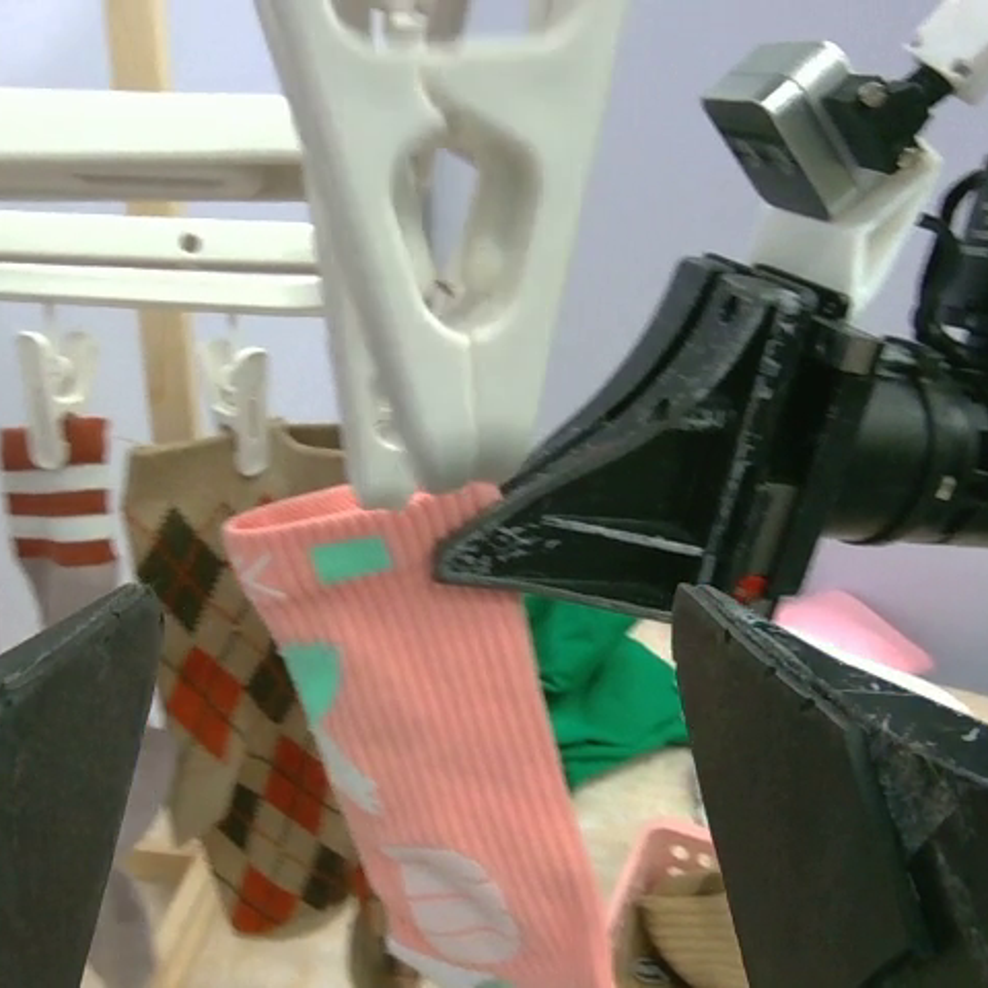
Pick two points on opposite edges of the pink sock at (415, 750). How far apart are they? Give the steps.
Physical size ~ 7.9 cm
Opposite edges: (327, 773), (545, 718)
Size in pixels = sqrt((545 - 327)**2 + (773 - 718)**2) = 225 px
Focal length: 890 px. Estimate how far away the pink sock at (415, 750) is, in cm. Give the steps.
Distance = focal length * physical size / size in pixels = 890 * 7.9 / 225 = 31.2 cm
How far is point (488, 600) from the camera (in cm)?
27.8
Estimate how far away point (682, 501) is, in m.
0.263
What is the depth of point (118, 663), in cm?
13.0
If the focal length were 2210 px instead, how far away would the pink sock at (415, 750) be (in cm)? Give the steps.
Distance = focal length * physical size / size in pixels = 2210 * 7.9 / 225 = 77.6 cm
